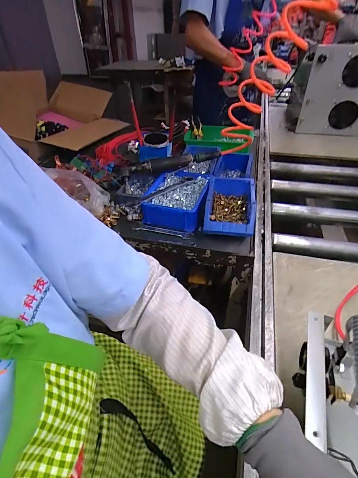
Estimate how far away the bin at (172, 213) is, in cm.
73.9
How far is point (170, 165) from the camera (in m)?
0.762
